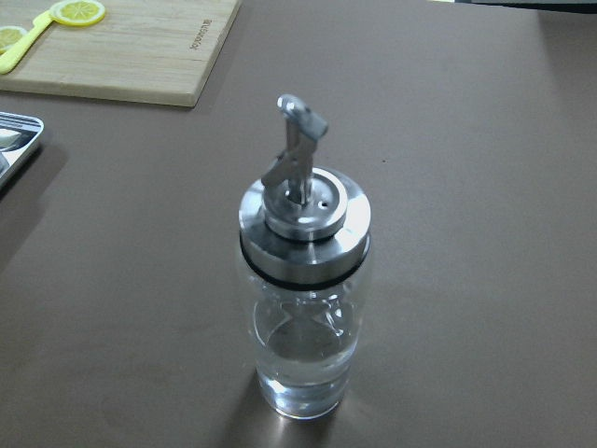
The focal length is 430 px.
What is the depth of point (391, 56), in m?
0.526
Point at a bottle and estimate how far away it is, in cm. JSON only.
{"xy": [303, 260], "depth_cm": 15.1}
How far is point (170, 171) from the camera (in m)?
0.405
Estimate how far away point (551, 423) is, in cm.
27.0
